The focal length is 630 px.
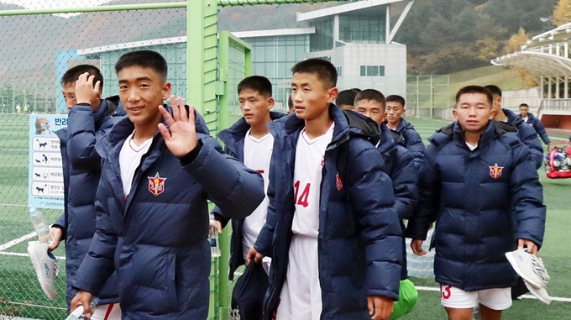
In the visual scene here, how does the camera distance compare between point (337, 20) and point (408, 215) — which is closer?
point (408, 215)

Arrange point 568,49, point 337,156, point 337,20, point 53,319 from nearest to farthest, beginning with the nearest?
1. point 337,156
2. point 53,319
3. point 568,49
4. point 337,20

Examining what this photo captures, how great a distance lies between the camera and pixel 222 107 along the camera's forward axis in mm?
4066

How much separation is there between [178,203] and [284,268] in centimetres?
84

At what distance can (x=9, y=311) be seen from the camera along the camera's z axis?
14.4 feet

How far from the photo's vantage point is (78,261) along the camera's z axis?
11.4 ft

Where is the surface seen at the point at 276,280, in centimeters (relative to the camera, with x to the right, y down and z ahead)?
(-4, 59, 307)

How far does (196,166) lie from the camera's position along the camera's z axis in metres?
2.15

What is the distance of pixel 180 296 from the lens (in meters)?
2.44

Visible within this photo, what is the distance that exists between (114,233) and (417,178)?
2349 millimetres

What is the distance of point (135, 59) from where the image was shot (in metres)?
2.54

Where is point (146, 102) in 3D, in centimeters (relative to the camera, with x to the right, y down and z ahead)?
(-56, -23, 250)

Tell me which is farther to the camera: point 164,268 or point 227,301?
point 227,301

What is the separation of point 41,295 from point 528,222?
422 centimetres

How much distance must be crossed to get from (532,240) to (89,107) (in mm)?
2613

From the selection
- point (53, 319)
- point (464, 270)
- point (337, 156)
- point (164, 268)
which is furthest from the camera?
point (53, 319)

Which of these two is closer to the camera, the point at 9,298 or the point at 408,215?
the point at 408,215

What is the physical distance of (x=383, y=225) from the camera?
2730mm

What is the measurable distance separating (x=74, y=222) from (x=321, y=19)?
58027 mm

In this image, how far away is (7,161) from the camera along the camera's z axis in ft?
63.6

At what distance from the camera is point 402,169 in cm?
435

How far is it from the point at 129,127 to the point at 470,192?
2.28m

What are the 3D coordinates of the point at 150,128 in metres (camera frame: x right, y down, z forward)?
(-0.56, -0.13, 2.59)
